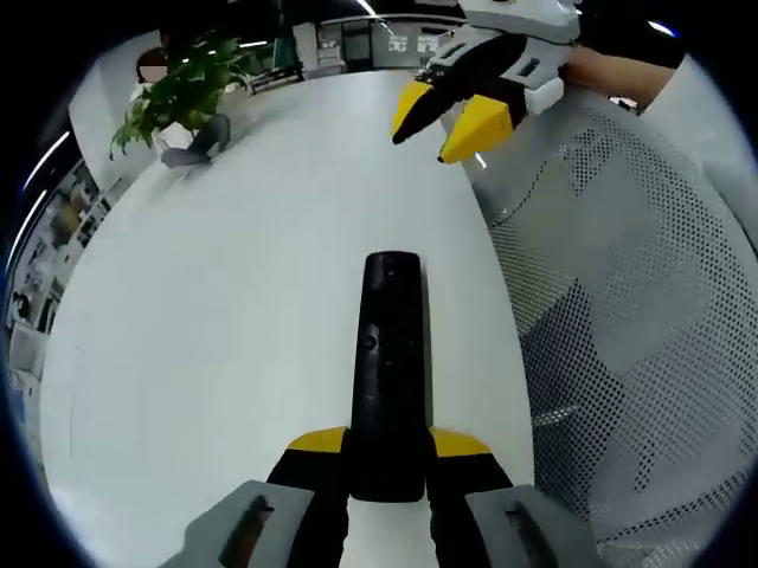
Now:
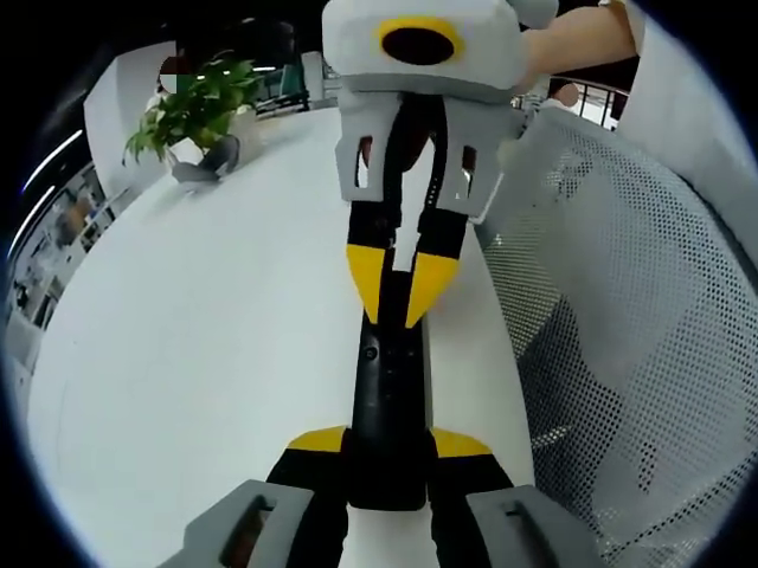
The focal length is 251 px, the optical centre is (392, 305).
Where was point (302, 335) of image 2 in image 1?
[299, 324]
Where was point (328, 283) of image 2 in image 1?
[324, 266]
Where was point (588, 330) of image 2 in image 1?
[597, 319]
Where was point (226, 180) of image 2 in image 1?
[219, 160]
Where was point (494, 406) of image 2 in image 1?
[497, 398]
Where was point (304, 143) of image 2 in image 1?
[299, 115]
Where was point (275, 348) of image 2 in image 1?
[272, 339]
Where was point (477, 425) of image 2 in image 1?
[479, 418]
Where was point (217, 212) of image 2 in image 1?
[210, 195]
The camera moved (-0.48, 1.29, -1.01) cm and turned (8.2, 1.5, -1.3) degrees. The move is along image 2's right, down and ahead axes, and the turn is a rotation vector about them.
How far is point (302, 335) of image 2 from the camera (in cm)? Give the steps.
Match in image 1: (299, 324)
Lens distortion: small
Corrected for the turn = (299, 324) rotated by (-8.2, -1.5, 1.3) degrees = (289, 359)
Shift in y = 359 - 335 = 24 px
Pixels from centre = 359 - 305 = 54 px
Depth = (focal length · move down - pixels from centre · move ahead) / shift = (251 · 1.29 - 54 · (-1.01)) / 24 = (323.79 - (-54.54)) / 24 = 378.33 / 24 = 15.8 cm
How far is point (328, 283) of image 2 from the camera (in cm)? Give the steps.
Match in image 1: (324, 266)
Lens distortion: small
Corrected for the turn = (324, 266) rotated by (-8.2, -1.5, 1.3) degrees = (318, 300)
Shift in y = 300 - 283 = 17 px
Pixels from centre = 300 - 305 = -5 px
Depth = (focal length · move down - pixels from centre · move ahead) / shift = (251 · 1.29 - (-5) · (-1.01)) / 17 = (323.79 - 5.05) / 17 = 318.74 / 17 = 18.7 cm
